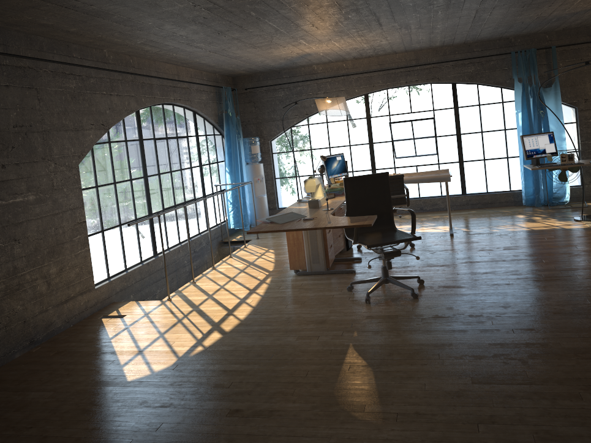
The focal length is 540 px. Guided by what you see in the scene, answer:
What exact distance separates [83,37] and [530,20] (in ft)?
16.9

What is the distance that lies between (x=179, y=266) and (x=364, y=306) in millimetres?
3065

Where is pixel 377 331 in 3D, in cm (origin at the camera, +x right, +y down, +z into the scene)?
(58, 77, 389)

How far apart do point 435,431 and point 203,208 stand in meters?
20.0

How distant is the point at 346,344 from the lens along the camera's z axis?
3.74m

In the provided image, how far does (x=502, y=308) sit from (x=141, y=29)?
377 centimetres

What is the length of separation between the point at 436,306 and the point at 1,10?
3.82 metres

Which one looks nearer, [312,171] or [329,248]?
[329,248]

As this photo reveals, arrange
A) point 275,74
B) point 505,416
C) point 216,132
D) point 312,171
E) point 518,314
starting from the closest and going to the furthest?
point 505,416 → point 518,314 → point 275,74 → point 312,171 → point 216,132

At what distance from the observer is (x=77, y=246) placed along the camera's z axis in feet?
16.1

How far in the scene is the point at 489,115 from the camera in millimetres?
18824

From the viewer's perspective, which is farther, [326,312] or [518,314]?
[326,312]

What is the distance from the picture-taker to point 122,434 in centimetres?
291

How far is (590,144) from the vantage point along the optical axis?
307 inches

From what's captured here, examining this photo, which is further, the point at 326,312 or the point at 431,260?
the point at 431,260

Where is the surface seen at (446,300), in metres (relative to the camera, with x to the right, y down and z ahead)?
(1.20, 0.62, 4.38)

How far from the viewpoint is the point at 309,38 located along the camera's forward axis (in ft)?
19.8

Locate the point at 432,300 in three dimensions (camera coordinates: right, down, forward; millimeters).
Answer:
(1095, 628, 4405)

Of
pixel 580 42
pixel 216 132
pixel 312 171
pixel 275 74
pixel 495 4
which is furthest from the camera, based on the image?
pixel 216 132

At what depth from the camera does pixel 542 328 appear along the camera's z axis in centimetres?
363

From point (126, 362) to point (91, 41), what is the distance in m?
2.96

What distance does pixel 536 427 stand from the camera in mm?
2561

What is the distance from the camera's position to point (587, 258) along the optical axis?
5.08 metres
